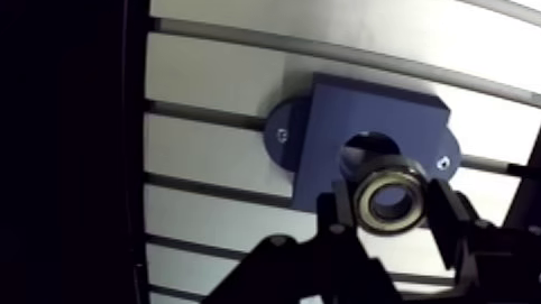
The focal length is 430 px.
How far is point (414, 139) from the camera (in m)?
0.23
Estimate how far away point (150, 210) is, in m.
0.28
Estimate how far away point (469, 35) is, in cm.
22.9
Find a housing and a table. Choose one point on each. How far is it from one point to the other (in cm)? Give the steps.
Housing: pixel (324, 119), depth ≈ 22.4 cm
Table: pixel (247, 8), depth ≈ 22.3 cm
Gap across the image ≈ 7.4 cm
Depth gap = 22.4 - 22.3 = 0.1 cm
Total distance = √(gap across the image² + depth gap²) = √(7.4² + 0.1²) = 7.4 cm
